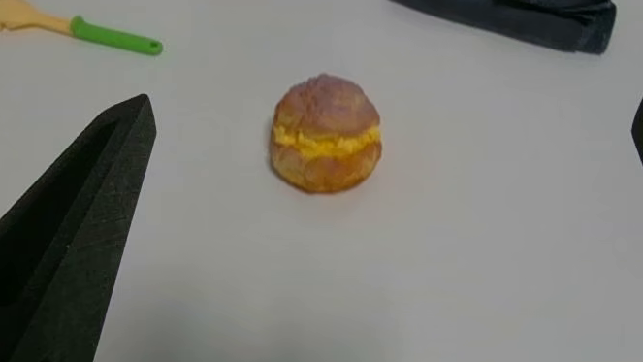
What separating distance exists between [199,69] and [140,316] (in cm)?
20.7

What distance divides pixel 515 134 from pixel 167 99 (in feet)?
0.85

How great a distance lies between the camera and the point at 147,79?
48.9 centimetres

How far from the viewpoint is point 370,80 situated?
0.49m

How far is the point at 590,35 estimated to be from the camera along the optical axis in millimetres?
499

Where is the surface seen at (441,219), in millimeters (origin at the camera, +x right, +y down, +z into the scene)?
(79, 25, 415)

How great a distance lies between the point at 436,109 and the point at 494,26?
0.11 meters

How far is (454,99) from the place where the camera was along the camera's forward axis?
1.572 feet

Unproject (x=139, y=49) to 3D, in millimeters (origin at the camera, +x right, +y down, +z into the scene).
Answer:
(-145, -106, 503)

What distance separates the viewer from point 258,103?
0.47m

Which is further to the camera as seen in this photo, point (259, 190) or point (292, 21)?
point (292, 21)

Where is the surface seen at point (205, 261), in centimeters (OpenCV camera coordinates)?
(-7.1, 4.9, 39.5)

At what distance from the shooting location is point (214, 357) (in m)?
0.36

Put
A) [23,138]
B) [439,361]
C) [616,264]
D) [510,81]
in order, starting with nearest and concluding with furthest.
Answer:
[439,361], [616,264], [23,138], [510,81]

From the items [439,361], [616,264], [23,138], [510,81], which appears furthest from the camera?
[510,81]

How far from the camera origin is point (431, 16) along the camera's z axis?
538mm

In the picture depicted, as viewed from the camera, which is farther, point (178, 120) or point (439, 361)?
point (178, 120)

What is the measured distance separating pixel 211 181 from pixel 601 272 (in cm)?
25.9

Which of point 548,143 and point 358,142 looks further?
point 548,143

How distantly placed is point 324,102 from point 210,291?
13.4 cm

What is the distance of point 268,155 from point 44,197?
0.35 m

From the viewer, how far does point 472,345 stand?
0.36 m

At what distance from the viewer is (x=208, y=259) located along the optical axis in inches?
15.60
